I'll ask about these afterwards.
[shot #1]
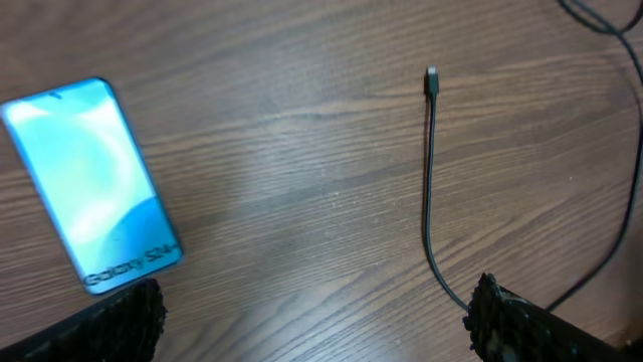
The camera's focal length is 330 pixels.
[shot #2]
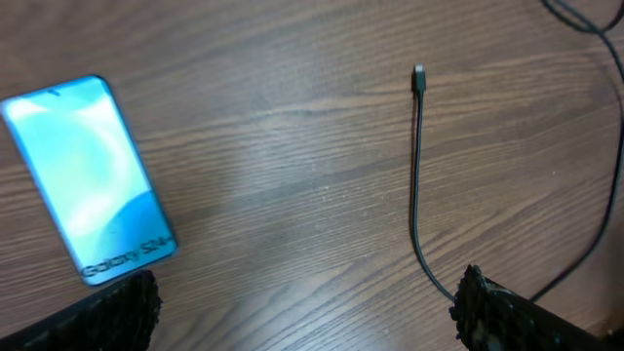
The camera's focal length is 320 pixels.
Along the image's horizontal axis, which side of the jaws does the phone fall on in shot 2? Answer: left
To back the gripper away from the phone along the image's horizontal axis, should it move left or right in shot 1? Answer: right
